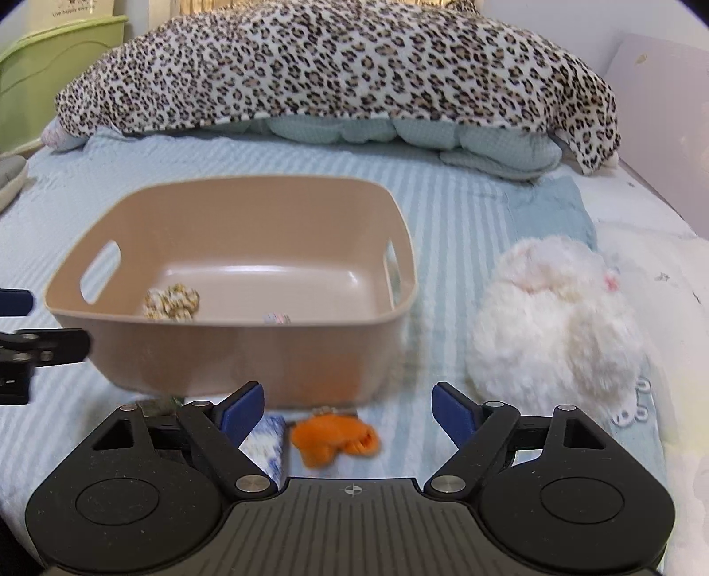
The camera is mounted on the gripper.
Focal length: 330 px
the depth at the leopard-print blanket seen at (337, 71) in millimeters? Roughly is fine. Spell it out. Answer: Five hundred thirty millimetres.
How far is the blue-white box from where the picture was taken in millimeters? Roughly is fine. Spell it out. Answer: Two hundred twenty-six millimetres.
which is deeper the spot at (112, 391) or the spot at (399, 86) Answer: The spot at (399, 86).
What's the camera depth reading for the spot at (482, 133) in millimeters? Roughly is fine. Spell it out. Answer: Five hundred seventy-four millimetres.
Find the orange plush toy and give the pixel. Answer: (333, 441)
